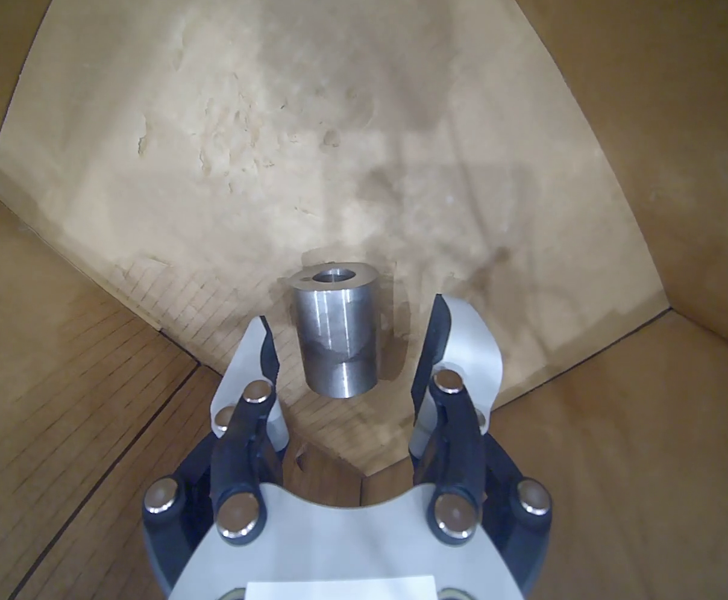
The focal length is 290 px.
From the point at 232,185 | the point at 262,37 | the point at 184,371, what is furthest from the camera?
the point at 184,371

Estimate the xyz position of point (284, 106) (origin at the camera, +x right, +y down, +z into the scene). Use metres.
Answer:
(-0.031, -0.073, 0.108)

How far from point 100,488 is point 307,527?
4.16 inches

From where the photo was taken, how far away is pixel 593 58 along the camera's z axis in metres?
0.085

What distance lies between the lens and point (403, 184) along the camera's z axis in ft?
0.393

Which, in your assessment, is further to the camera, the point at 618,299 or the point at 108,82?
the point at 618,299

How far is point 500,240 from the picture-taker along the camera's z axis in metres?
0.128

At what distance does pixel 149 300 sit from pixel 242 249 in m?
0.063

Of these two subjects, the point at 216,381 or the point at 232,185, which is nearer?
the point at 232,185

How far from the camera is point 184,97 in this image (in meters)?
0.108

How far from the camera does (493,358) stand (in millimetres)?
92

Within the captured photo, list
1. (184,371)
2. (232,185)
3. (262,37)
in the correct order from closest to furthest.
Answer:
(262,37) → (232,185) → (184,371)

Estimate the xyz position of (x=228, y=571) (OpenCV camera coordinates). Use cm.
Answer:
(-2.4, 4.9, 4.9)

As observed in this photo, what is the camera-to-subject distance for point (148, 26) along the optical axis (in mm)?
97

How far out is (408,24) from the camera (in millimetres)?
95

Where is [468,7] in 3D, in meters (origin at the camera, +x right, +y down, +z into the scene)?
(0.035, -0.098, 0.092)

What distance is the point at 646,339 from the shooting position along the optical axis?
0.141m

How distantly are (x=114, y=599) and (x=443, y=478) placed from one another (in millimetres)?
124

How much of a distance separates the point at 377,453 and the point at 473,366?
0.447 feet

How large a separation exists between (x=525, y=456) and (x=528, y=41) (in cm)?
17.8

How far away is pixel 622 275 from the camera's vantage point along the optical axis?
0.433ft

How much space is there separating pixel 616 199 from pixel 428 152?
82 millimetres

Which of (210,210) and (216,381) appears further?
(216,381)
